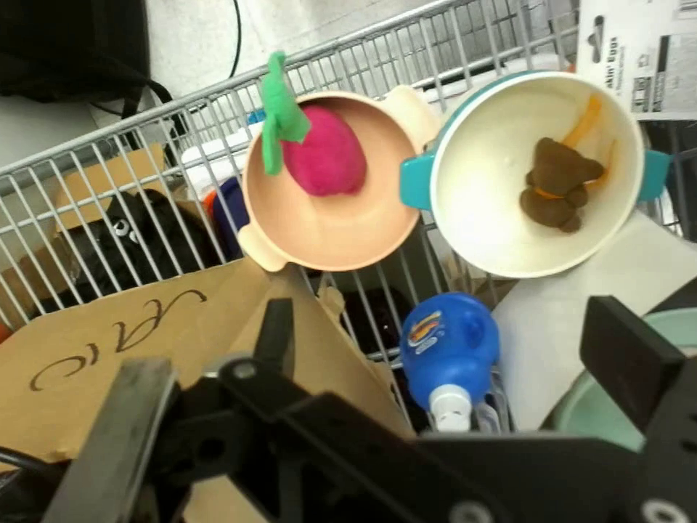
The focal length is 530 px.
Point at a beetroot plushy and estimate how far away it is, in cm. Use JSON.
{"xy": [326, 157], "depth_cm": 33.0}
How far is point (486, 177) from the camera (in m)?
0.367
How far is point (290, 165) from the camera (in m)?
0.334
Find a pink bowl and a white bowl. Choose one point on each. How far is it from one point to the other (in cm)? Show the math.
Pink bowl: pixel (347, 237), depth ~ 38.5 cm
White bowl: pixel (478, 211), depth ~ 36.9 cm
Difference across the image ~ 9.2 cm
Depth difference = 38.5 - 36.9 = 1.6 cm
Straight-line distance = sqrt(difference across the image**2 + depth difference**2) = sqrt(9.2**2 + 1.6**2) = 9.3 cm
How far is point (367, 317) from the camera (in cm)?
44.4
